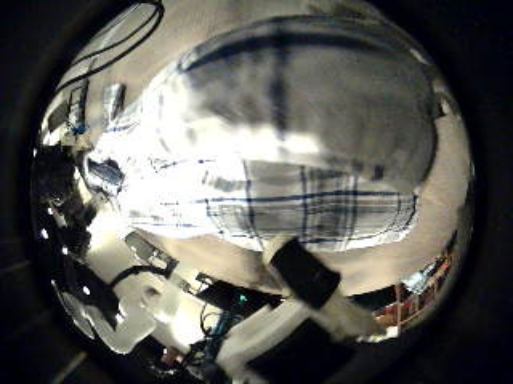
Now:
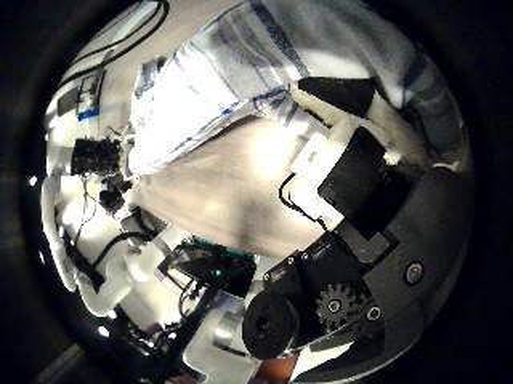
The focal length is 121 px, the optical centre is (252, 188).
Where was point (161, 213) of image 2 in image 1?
[175, 256]
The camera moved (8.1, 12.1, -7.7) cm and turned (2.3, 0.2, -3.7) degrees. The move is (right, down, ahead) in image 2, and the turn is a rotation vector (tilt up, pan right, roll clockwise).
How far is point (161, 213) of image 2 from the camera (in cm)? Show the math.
Same point in image 1: (175, 256)
Lens distortion: too large to triangulate
Estimated depth ≈ 38.2 cm
